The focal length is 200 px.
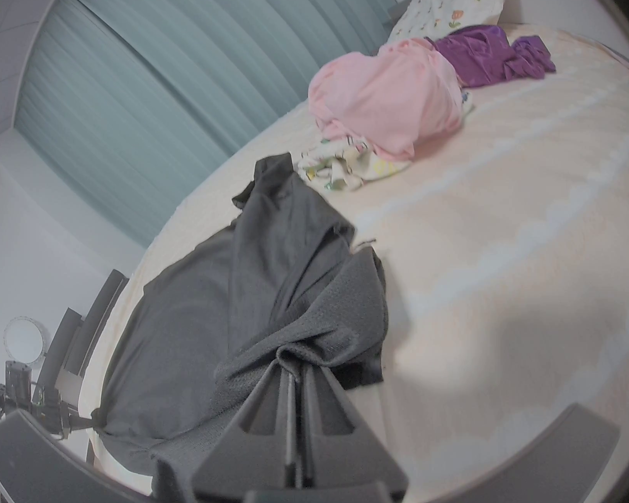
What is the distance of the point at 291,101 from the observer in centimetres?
116.7

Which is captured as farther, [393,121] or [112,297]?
[112,297]

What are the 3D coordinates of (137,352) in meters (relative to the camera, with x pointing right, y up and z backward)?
(-0.298, -0.174, -0.239)

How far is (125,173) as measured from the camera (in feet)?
4.31

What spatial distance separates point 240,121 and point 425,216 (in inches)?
60.59

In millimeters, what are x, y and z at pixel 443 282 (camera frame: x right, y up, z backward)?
(72, -17, -101)

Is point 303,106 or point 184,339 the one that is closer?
point 184,339

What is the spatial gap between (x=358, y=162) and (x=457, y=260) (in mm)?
120

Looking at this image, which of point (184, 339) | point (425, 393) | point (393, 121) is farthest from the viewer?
point (184, 339)

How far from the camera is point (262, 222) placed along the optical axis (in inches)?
8.92

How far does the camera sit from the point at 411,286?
110mm

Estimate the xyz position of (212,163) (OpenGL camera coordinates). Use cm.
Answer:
(-81.7, 72.5, -141.9)

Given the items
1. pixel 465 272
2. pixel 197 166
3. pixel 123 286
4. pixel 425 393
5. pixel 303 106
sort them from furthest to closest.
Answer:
pixel 123 286 → pixel 197 166 → pixel 303 106 → pixel 465 272 → pixel 425 393

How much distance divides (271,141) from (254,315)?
24.90 inches

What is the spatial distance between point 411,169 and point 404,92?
0.218ft

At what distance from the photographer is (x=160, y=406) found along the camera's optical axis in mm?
141

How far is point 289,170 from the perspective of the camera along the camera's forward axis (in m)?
0.29

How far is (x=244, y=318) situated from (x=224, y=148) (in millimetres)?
1597

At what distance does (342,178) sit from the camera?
0.18m

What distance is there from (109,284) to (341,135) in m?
2.58

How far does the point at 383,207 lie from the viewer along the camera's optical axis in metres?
0.16

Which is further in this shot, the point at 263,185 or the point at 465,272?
the point at 263,185

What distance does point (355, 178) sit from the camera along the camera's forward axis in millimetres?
182
